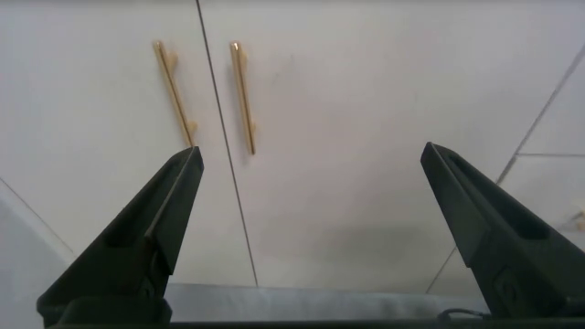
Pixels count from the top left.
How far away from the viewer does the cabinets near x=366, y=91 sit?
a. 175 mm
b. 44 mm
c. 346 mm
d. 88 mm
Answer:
c.
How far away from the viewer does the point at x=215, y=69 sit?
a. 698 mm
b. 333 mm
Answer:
b.
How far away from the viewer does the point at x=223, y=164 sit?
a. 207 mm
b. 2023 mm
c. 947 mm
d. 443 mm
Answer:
d.
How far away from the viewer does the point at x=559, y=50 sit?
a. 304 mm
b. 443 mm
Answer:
a.
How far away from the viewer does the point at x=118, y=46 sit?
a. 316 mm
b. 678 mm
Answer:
a.
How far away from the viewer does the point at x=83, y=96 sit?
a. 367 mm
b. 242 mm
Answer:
a.
